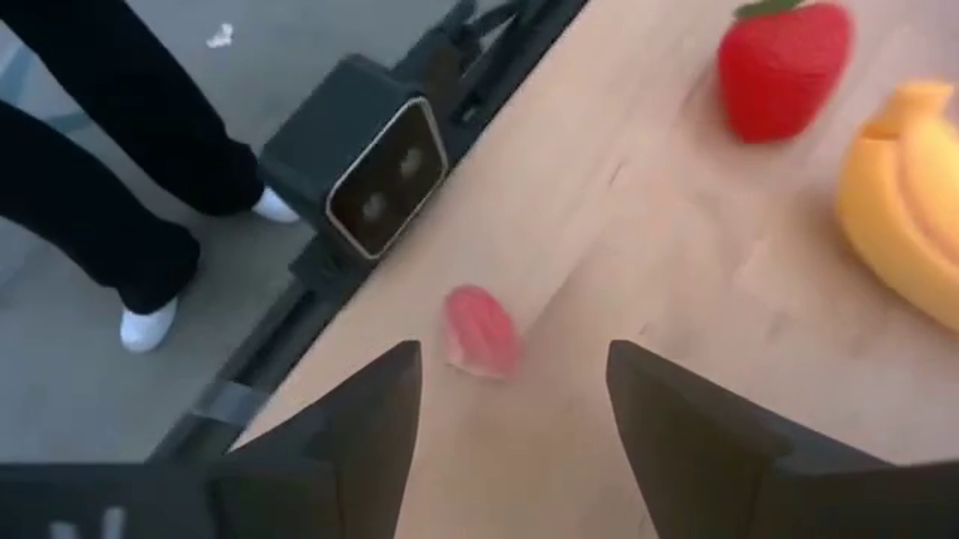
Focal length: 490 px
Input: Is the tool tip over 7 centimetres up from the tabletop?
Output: Nope
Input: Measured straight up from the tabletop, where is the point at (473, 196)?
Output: 0.0 centimetres
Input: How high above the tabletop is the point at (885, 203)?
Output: 2.8 centimetres
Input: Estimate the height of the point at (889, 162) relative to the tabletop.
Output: 3.3 centimetres
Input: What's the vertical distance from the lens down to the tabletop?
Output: 16.2 centimetres
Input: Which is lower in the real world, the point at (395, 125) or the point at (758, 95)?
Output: The point at (758, 95)
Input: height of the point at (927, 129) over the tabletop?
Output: 3.9 centimetres
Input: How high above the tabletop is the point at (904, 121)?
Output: 3.9 centimetres
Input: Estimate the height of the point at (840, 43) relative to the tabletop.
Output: 3.0 centimetres
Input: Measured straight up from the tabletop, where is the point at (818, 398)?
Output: 0.0 centimetres
